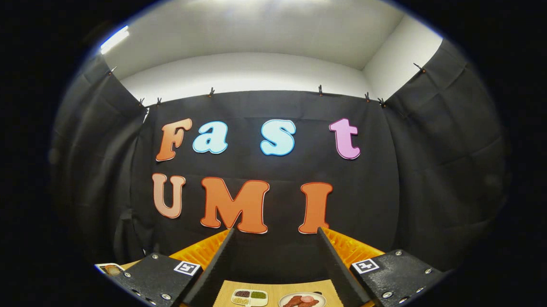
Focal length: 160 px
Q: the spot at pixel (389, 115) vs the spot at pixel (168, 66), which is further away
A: spot at pixel (168, 66)
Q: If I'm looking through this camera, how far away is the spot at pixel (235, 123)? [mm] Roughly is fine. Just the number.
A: 974
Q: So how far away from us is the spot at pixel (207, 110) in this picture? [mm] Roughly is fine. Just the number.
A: 1039
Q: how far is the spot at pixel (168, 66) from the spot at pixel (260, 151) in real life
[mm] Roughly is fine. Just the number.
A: 2021
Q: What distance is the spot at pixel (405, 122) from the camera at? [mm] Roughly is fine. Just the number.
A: 809
